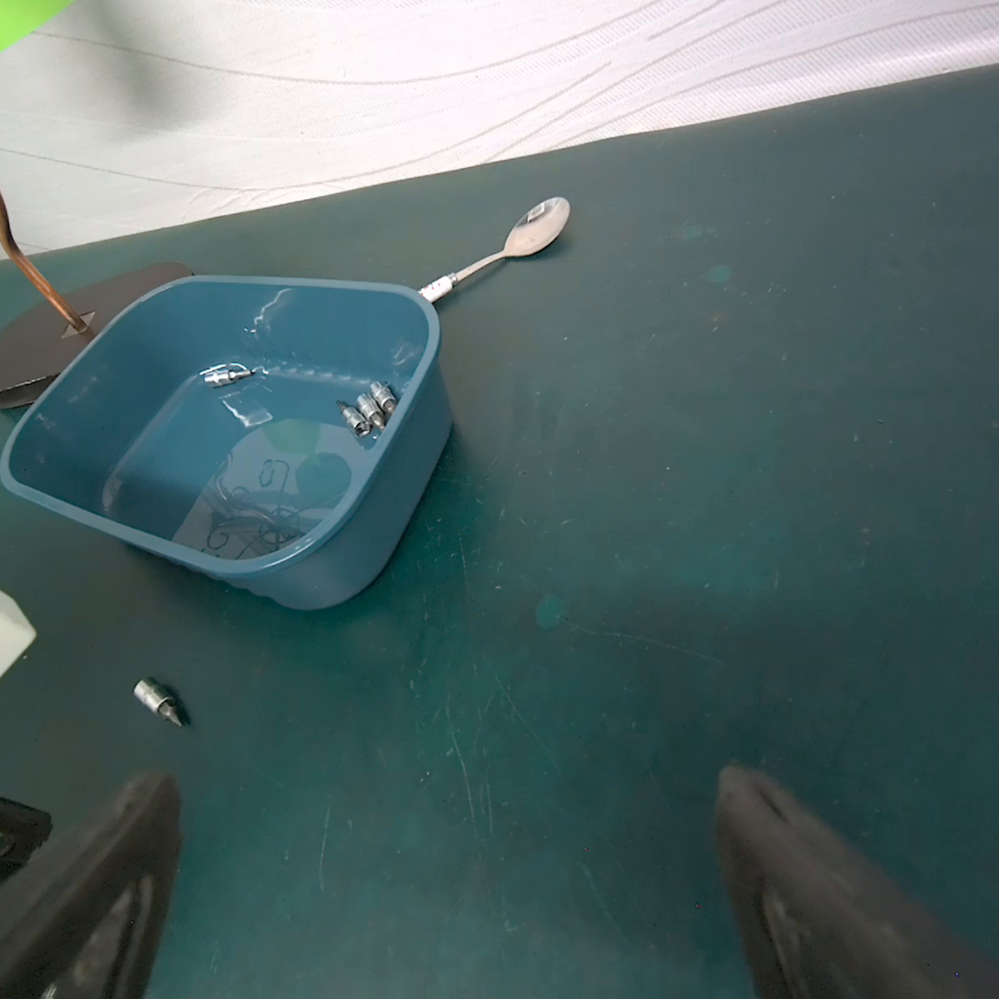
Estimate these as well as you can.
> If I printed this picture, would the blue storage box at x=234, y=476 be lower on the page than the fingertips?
no
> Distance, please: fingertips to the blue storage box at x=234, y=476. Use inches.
11
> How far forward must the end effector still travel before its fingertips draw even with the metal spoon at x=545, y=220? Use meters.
0.37
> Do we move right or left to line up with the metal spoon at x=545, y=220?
right
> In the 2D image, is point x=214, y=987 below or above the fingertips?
below
